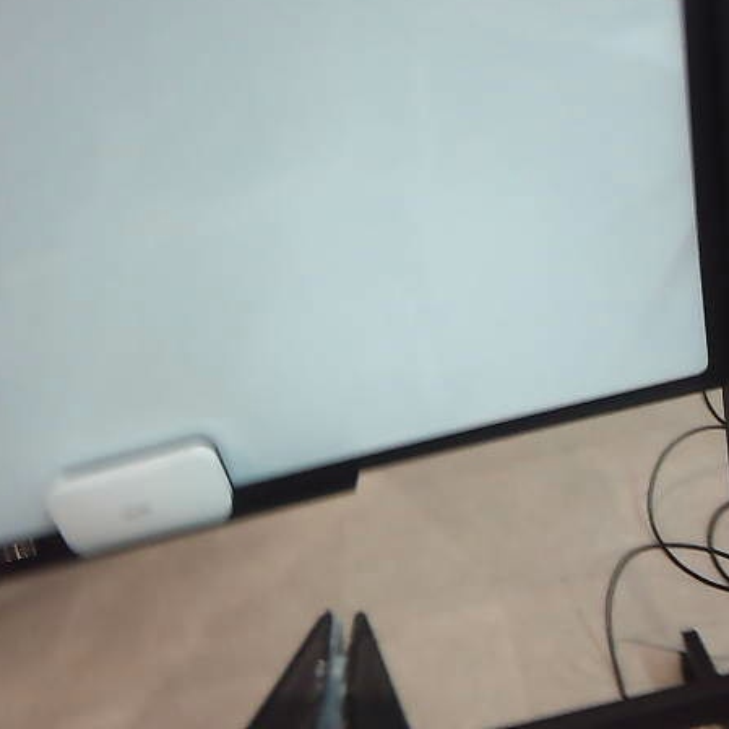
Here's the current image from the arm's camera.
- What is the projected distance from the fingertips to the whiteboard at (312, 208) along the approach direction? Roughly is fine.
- Still 39 cm.
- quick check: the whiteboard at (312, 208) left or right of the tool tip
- Pretty sure it's left.
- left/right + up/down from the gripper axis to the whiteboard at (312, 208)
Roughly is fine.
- It's 7 cm to the left and 10 cm down in the gripper's frame.
